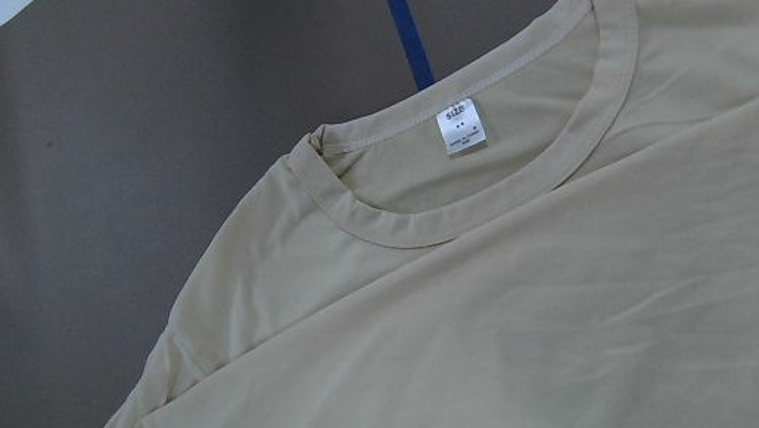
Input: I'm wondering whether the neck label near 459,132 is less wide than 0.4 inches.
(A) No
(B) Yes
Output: A
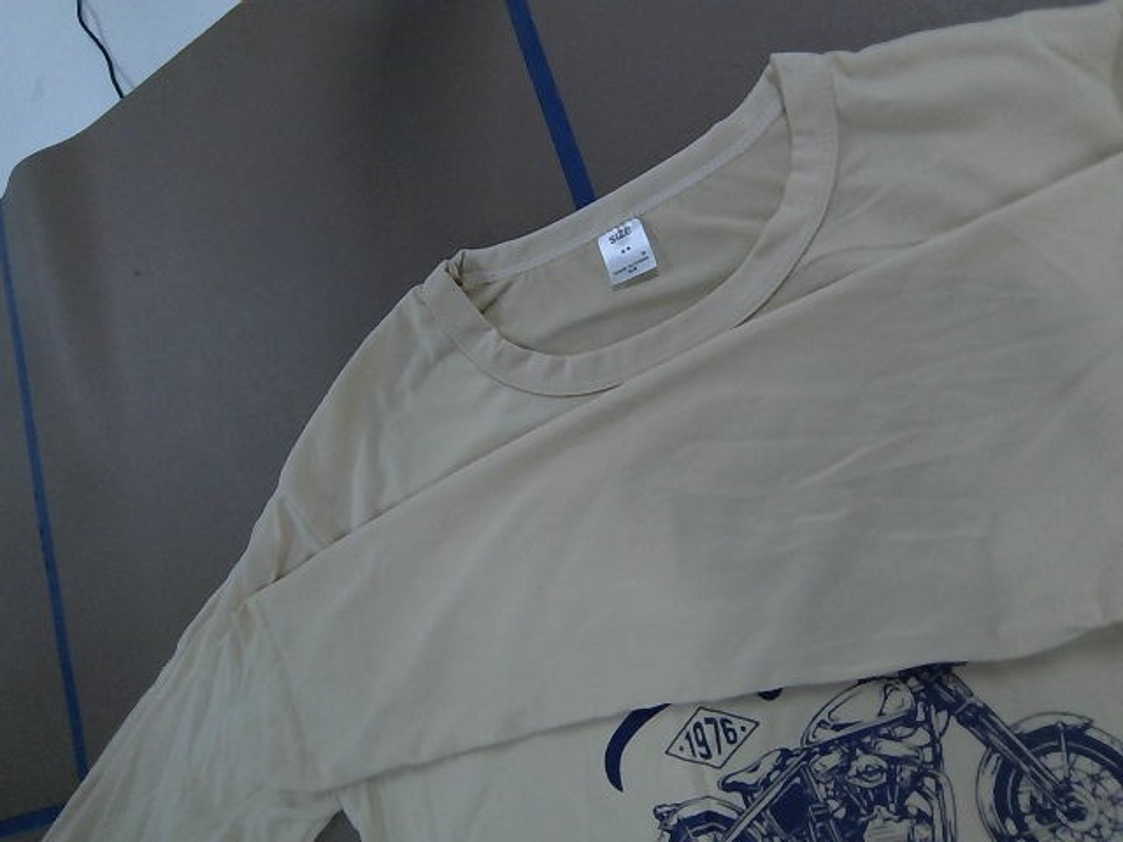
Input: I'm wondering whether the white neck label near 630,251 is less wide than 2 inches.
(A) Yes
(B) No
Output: A
